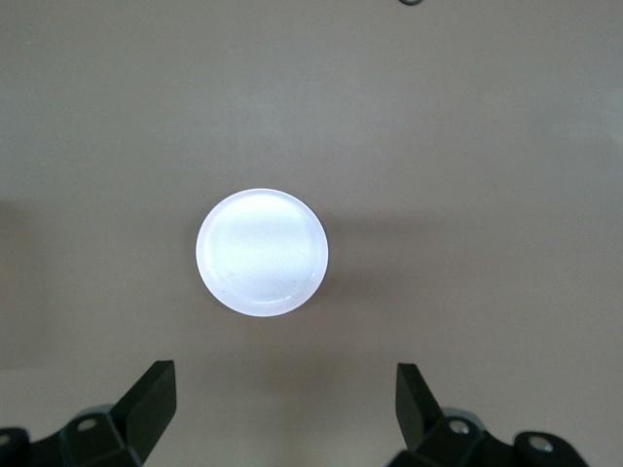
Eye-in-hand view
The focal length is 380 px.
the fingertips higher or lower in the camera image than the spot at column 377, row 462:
higher
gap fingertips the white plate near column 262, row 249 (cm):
38.5
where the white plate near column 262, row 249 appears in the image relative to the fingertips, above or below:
above
